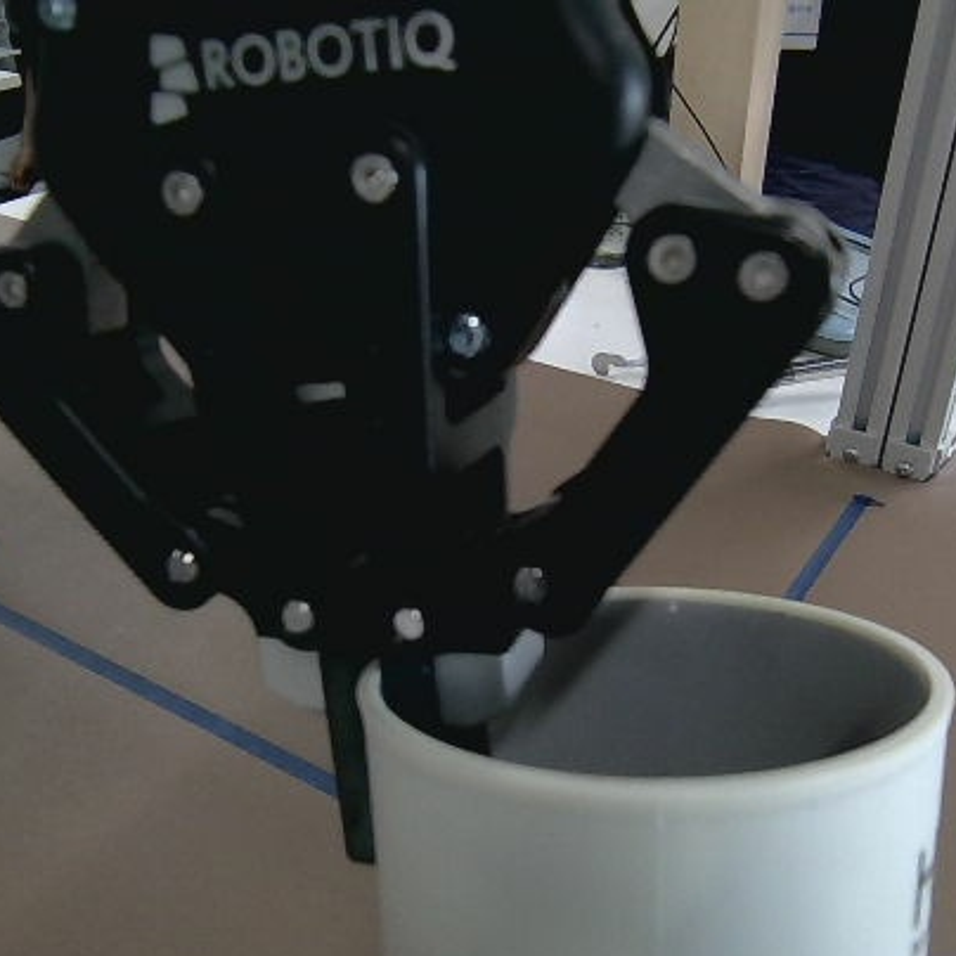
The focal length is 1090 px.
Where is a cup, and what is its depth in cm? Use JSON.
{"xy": [654, 905], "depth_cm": 14.2}
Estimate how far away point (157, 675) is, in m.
0.521
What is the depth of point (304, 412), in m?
0.157
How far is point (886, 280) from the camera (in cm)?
60.4
